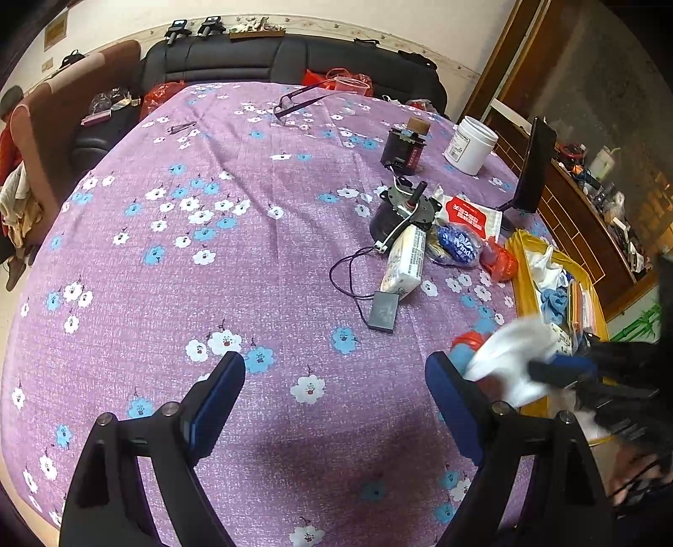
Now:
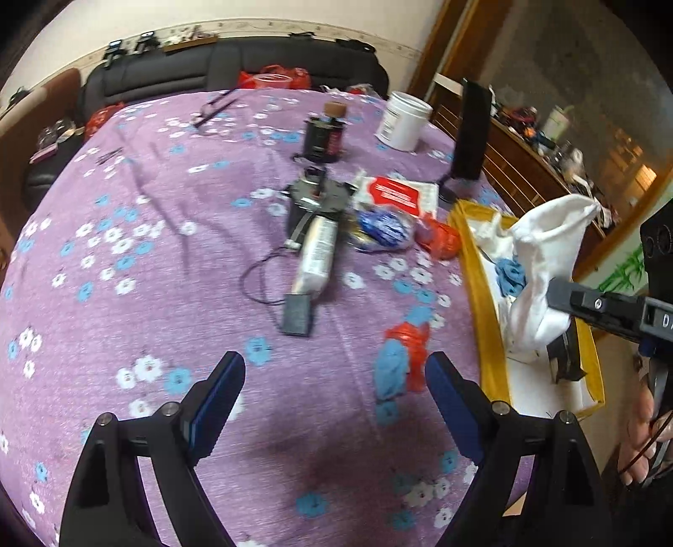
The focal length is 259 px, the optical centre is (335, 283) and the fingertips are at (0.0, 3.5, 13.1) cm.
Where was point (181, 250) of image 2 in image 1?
[268, 232]
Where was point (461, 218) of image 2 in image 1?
[518, 246]
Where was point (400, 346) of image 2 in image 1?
[469, 350]
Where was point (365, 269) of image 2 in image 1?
[439, 280]
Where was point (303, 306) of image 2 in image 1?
[392, 304]
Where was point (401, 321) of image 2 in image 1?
[468, 331]
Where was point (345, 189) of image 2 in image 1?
[432, 204]
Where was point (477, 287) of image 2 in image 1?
[529, 311]
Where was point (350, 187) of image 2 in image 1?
[436, 202]
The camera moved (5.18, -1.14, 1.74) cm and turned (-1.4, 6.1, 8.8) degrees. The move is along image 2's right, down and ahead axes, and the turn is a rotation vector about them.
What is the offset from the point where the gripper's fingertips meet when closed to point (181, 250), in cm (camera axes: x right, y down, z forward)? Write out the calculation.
In image 1: (268, 232)
Lens distortion: too large to triangulate
Depth by eye ~ 22.0 cm
Right of the camera ~ -15.2 cm
Down from the camera ~ -3.2 cm
Offset = (right, down, depth) - fingertips = (-15.2, -3.2, 22.0) - (0.0, 3.5, 13.1) = (-15.2, -6.7, 8.9) cm
If I closed now, would that point be between the fingertips? no
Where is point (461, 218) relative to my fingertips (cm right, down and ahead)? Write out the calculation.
In image 1: (518, 246)
Lens distortion: too large to triangulate
Depth by eye ~ 30.5 cm
Right of the camera ~ 16.5 cm
Down from the camera ~ -8.5 cm
Offset = (right, down, depth) - fingertips = (16.5, -8.5, 30.5) - (0.0, 3.5, 13.1) = (16.5, -12.0, 17.4) cm
If I closed now, would that point be between the fingertips? no
